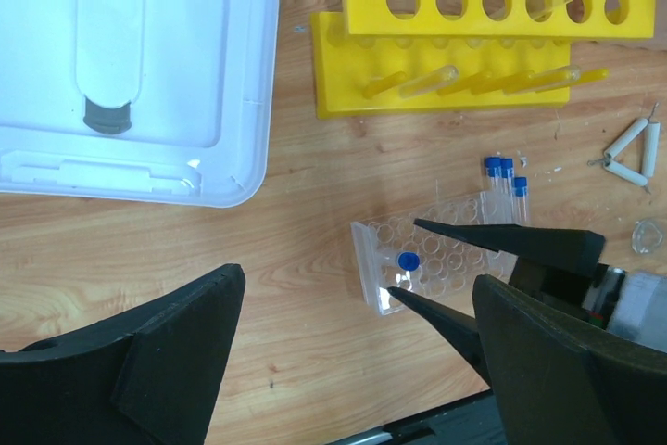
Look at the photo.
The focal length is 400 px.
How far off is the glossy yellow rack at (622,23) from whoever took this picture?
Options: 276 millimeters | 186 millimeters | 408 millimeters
276 millimeters
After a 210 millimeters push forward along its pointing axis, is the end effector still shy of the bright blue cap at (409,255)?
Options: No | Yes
No
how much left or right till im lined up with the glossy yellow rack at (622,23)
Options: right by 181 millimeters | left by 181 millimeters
right by 181 millimeters
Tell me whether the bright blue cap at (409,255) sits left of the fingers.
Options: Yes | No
No
